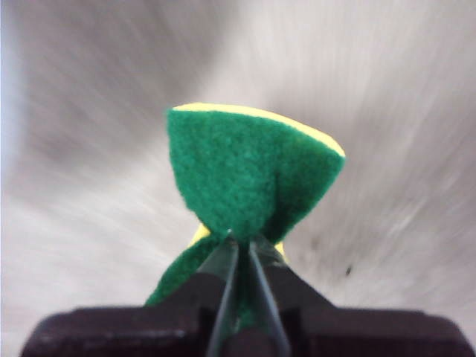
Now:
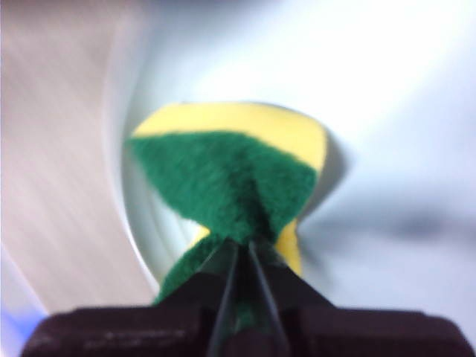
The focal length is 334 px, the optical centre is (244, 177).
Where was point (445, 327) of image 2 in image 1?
on the gripper
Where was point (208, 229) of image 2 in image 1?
moved
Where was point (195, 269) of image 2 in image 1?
on the gripper
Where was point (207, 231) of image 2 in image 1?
moved
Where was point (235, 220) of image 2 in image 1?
moved
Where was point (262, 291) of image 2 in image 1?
on the gripper
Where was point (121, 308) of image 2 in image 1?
on the gripper
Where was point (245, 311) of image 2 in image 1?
on the gripper
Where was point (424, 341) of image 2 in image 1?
on the gripper
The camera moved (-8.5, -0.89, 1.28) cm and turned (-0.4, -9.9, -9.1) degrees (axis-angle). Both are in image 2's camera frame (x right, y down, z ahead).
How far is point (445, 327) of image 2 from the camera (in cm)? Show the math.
In image 1: it moves with the camera, so can't triangulate
Depth ≈ 5.6 cm
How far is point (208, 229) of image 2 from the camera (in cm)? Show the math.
In image 1: it moved, so can't triangulate
Depth ≈ 15.8 cm
